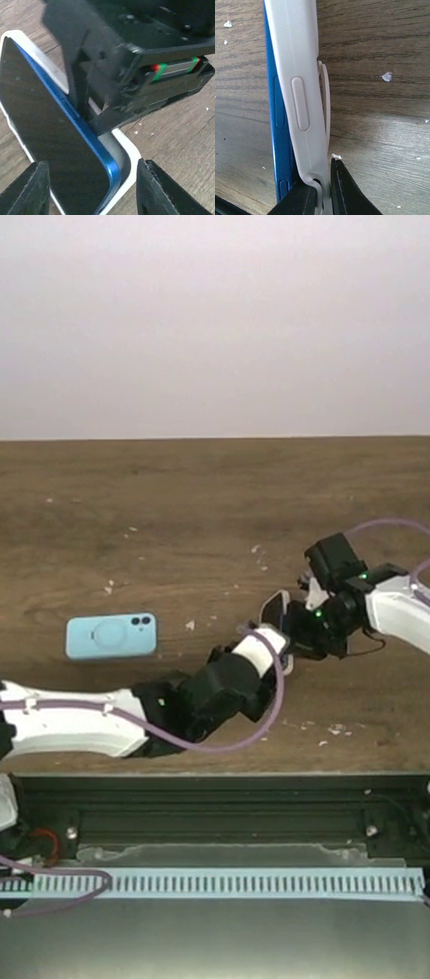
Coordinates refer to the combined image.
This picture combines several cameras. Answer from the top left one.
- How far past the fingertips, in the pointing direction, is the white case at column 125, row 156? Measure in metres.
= 0.042
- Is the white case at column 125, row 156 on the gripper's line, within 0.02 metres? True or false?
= false
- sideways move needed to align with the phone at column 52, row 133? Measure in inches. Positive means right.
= -1.0
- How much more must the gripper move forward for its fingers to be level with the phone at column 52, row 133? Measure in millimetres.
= 71
